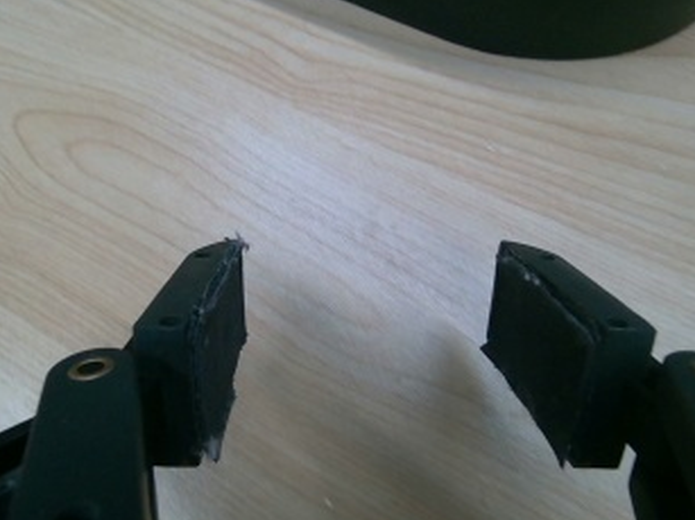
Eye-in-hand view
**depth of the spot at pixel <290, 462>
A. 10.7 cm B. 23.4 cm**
A

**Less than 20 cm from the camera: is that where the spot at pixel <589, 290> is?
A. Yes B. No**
A

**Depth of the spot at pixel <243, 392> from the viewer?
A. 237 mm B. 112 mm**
B

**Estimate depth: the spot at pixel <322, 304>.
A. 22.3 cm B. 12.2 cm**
B

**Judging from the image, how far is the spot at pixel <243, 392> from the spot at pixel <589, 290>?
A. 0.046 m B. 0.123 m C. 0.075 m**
C

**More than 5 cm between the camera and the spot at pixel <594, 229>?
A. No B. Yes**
B

